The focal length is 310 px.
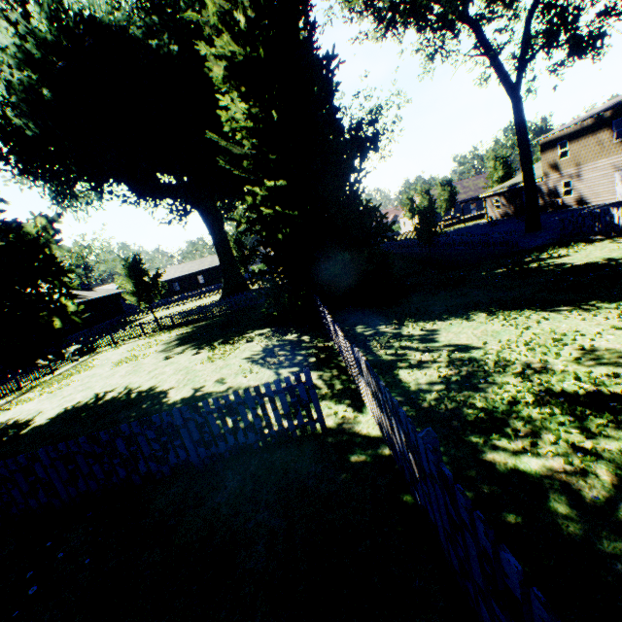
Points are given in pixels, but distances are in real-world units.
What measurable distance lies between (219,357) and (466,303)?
9953 millimetres

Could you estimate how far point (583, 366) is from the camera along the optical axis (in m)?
5.73

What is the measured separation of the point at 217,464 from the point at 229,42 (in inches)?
580

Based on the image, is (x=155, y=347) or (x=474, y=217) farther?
(x=474, y=217)

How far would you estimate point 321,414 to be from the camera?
5938mm

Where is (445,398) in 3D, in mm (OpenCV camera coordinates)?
(2541, 1660, 5871)

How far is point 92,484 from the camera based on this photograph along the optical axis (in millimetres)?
5828

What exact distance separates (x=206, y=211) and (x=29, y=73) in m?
17.6

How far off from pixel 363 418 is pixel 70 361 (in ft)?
79.1

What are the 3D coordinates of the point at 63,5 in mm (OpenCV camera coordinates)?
(-15409, -19042, 19375)

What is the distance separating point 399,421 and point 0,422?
17.3m

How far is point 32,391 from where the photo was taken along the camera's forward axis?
55.5ft

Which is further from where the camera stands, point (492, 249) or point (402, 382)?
point (492, 249)

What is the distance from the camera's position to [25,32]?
19672 millimetres

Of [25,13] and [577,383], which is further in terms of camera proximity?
[25,13]

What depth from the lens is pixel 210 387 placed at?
10094 millimetres

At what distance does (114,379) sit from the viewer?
576 inches

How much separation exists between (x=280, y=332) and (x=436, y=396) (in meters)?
9.17

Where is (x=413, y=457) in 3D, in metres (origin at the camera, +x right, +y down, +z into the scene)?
(1.09, 1.56, 3.32)

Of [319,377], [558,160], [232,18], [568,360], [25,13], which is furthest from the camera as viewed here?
[558,160]

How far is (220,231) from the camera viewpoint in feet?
123

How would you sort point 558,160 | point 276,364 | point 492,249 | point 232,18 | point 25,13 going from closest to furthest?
1. point 276,364
2. point 232,18
3. point 492,249
4. point 25,13
5. point 558,160

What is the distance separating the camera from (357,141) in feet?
112
